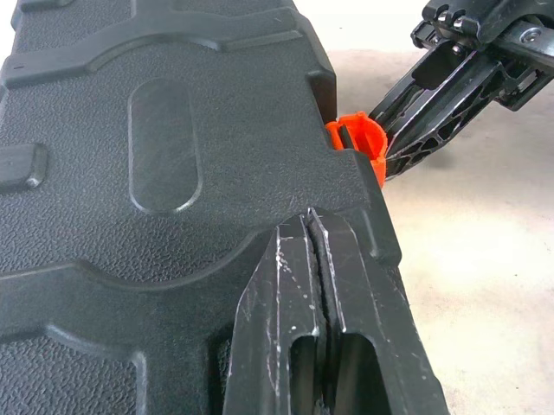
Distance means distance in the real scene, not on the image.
Q: Say how far the point at (x=529, y=60) is from the point at (x=190, y=360).
A: 149 mm
Q: Say how far the point at (x=28, y=351) is from the point at (x=209, y=117).
A: 87 mm
Q: Say how far the point at (x=363, y=248) is from the point at (x=517, y=327).
A: 98 mm
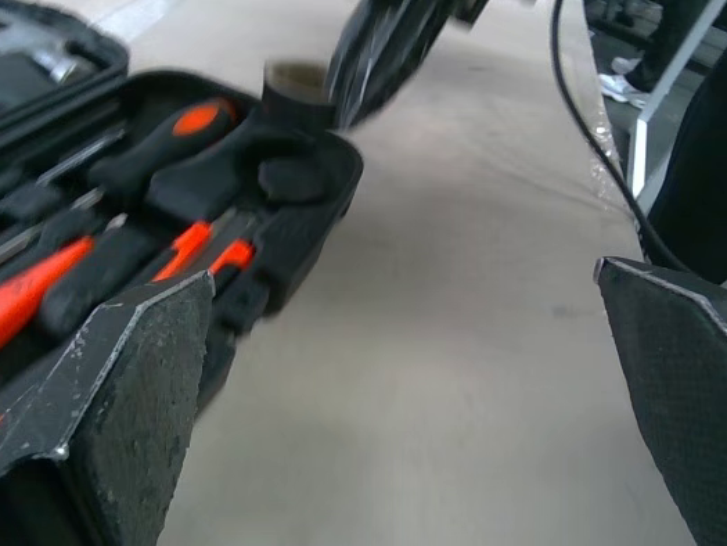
Q: Say how far the point at (x=153, y=316) is from the point at (x=489, y=485).
A: 146 mm
Q: Say how far the point at (x=305, y=198) is from the point at (x=301, y=327).
A: 65 mm
Q: Say how far the point at (x=272, y=523) is from the point at (x=298, y=263).
A: 94 mm
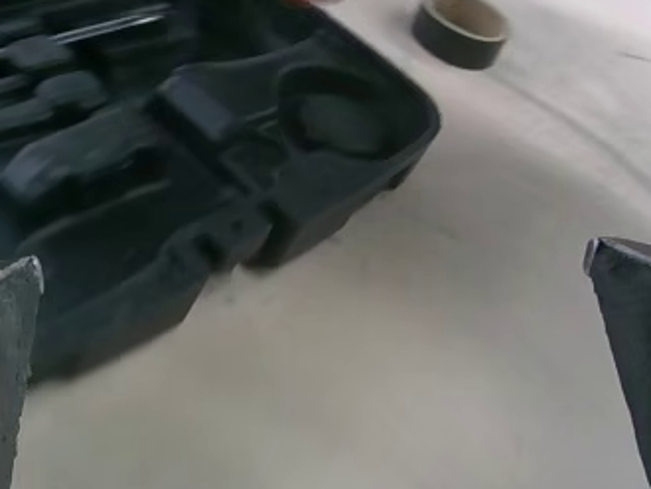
Q: Say how far the point at (x=628, y=50) is from the point at (x=75, y=50).
A: 324 mm
Q: Say how far the point at (x=119, y=440) is from the point at (x=379, y=20).
A: 271 mm
Q: Say how far the point at (x=48, y=146) is from the point at (x=334, y=71).
A: 121 mm
